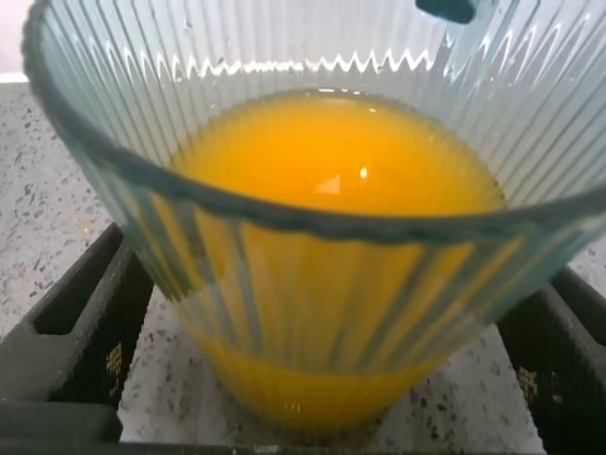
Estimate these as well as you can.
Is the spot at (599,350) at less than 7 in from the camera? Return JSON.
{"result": true}
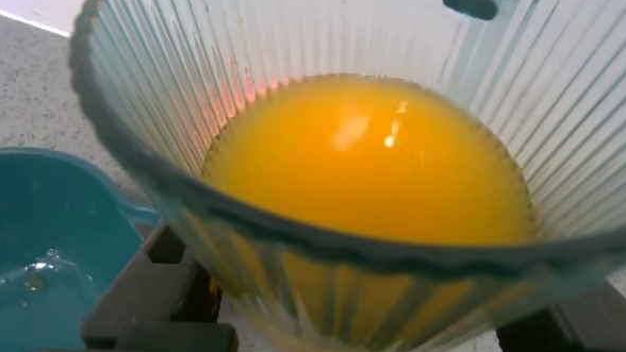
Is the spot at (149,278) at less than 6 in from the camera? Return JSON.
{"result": true}
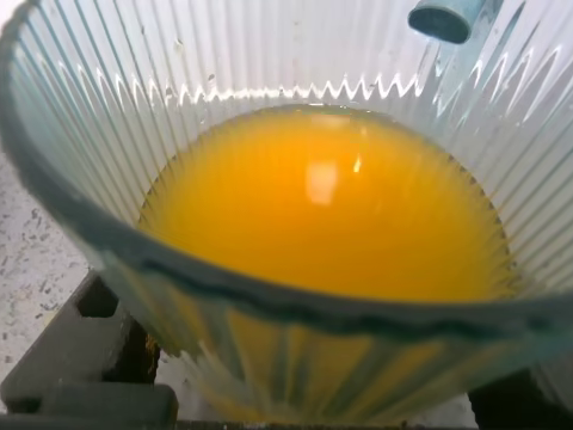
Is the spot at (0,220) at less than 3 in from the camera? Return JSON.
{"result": false}
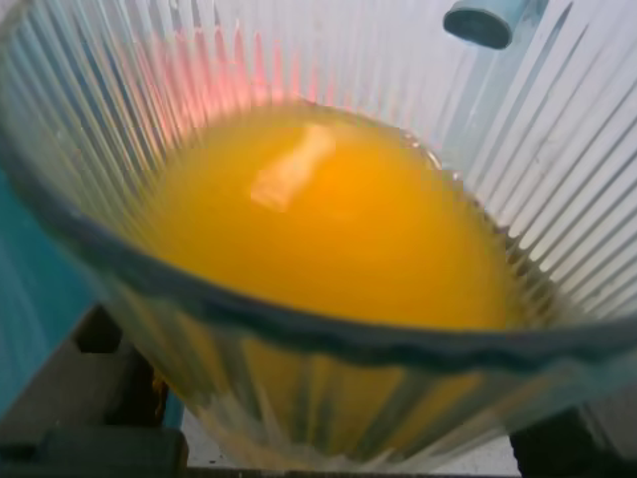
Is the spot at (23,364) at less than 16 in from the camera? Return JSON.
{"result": true}
